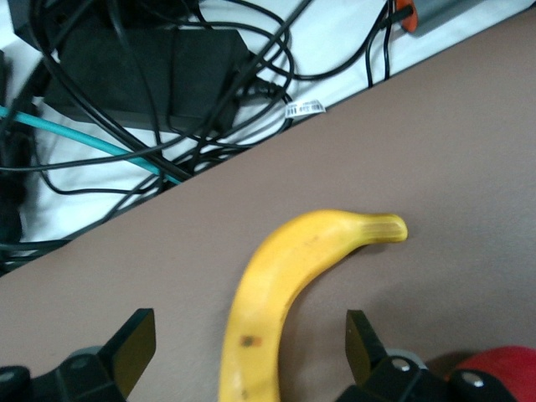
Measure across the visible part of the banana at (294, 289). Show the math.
Actual size ≈ 12.5 cm
Edges: (219, 387), (354, 213)
Apparent size = √((354 - 219)² + (387 - 213)²) = 220 px
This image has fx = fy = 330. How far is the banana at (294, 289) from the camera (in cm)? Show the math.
Depth = focal length · actual size / apparent size = 330 · 12.5 / 220 = 18.8 cm
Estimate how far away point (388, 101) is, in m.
0.23
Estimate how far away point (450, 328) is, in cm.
18.8
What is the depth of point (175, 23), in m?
0.32
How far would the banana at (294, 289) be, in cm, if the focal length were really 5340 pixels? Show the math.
Depth = focal length · actual size / apparent size = 5340 · 12.5 / 220 = 303.4 cm
